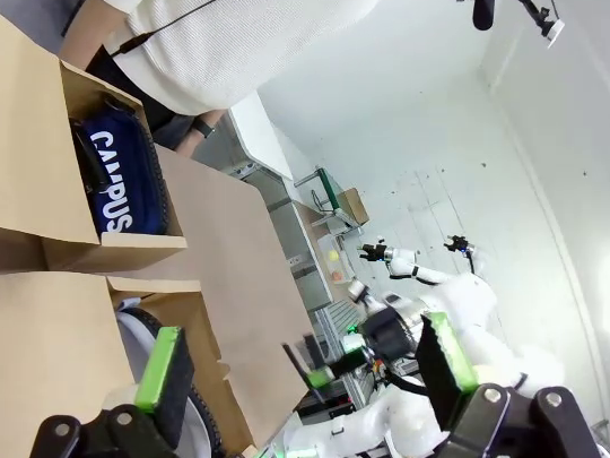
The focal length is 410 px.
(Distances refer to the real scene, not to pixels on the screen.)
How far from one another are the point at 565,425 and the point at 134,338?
41.7cm

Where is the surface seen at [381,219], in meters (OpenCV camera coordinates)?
(0.687, -0.080, 3.648)

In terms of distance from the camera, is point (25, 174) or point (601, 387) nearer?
point (25, 174)

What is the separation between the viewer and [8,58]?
290mm

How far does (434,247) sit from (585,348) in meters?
1.781

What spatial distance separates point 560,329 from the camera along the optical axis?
3.125 meters

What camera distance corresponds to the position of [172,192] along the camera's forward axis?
0.722 metres

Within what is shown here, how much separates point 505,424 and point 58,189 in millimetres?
385

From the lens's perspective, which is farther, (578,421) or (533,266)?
(533,266)

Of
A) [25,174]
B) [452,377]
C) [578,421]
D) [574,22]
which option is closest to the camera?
[578,421]

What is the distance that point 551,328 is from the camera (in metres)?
3.152

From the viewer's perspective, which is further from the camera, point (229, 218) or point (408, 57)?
point (408, 57)

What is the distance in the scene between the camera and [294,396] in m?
0.830

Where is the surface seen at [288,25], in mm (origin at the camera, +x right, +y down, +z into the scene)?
(-27, -379, 700)

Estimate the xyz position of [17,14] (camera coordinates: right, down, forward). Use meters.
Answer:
(-1.419, -1.074, 1.474)

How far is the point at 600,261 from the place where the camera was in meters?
2.713

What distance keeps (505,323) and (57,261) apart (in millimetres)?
3625

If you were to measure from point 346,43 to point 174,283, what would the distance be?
2.673 meters

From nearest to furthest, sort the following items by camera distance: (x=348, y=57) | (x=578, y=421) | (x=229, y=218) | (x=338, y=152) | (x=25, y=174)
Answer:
1. (x=578, y=421)
2. (x=25, y=174)
3. (x=229, y=218)
4. (x=348, y=57)
5. (x=338, y=152)

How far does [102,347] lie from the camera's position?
0.322 m

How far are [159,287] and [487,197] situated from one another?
350.5cm

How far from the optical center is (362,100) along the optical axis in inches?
135.15

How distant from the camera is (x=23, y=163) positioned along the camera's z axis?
0.942 feet
